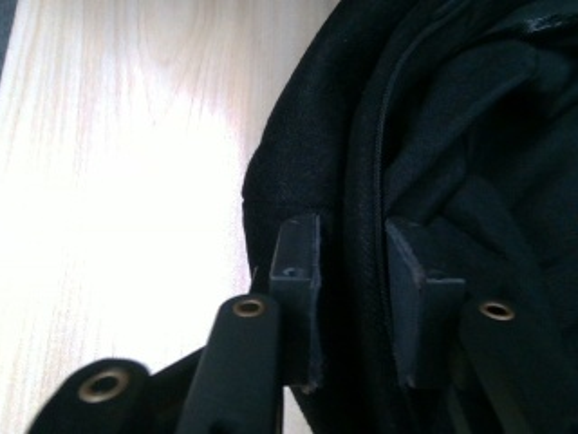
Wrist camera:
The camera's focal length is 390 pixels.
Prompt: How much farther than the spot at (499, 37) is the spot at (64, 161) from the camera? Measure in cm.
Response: Approx. 4.3 centimeters

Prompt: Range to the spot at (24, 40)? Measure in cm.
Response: Approx. 18.1 centimeters

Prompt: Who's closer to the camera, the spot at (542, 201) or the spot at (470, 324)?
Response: The spot at (470, 324)

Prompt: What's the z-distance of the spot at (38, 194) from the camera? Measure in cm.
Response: Approx. 16.0 centimeters

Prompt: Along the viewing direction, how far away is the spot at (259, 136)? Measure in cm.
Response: Approx. 16.4 centimeters

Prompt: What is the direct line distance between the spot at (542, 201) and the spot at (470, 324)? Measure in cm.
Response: Approx. 11.0 centimeters

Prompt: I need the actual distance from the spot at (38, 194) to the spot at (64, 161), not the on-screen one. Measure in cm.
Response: Approx. 1.6 centimeters

